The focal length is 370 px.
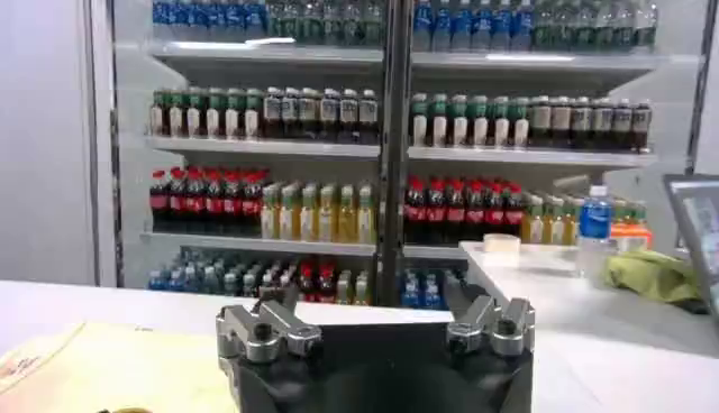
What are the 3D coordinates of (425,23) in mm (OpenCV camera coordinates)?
(217, -675, 1311)

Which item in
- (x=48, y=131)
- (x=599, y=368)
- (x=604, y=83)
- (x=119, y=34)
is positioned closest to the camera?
(x=599, y=368)

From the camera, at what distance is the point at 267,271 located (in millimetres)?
1490

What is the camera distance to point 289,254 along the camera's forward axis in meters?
1.61

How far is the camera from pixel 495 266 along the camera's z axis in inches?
36.09

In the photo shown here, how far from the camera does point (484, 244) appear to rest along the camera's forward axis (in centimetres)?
107.8

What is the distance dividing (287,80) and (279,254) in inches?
30.28

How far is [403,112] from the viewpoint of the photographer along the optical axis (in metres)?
1.22

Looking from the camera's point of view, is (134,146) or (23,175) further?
(23,175)

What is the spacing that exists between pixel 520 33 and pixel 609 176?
2.445 ft

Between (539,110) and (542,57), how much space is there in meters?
0.19

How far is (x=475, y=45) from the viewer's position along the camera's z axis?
54.36 inches

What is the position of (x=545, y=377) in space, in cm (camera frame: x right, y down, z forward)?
(20.9, 18.9, 42.5)

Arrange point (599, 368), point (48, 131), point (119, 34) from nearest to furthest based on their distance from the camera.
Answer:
point (599, 368)
point (119, 34)
point (48, 131)

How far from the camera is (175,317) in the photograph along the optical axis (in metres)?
0.54

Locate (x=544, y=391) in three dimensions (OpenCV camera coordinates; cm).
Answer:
(19.6, 19.3, 40.0)

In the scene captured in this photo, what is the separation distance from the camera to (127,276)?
4.493ft

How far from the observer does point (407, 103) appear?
1226 millimetres

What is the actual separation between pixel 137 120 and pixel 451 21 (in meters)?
1.22

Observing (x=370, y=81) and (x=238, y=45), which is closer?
(x=238, y=45)

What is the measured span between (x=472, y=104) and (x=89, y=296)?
4.099 ft

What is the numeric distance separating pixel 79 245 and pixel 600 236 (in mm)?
2489

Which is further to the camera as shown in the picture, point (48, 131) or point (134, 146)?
point (48, 131)
